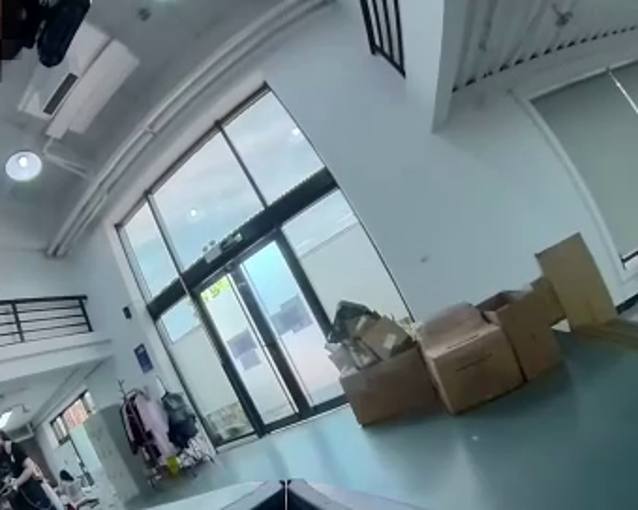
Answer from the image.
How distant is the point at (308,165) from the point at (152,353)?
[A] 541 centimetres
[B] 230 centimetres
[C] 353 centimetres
[C] 353 centimetres
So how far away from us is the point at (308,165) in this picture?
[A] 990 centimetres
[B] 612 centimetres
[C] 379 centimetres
[C] 379 centimetres
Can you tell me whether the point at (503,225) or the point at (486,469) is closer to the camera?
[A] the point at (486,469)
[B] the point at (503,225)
[A] the point at (486,469)
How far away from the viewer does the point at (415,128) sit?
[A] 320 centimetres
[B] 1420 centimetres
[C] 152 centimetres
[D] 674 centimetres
[A] 320 centimetres
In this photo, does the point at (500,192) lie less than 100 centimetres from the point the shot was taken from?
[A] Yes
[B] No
[B] No
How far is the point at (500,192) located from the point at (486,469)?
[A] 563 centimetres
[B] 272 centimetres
[B] 272 centimetres
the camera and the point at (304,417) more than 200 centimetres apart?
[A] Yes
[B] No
[A] Yes
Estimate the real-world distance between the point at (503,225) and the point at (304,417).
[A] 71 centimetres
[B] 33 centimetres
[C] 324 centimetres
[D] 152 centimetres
[C] 324 centimetres
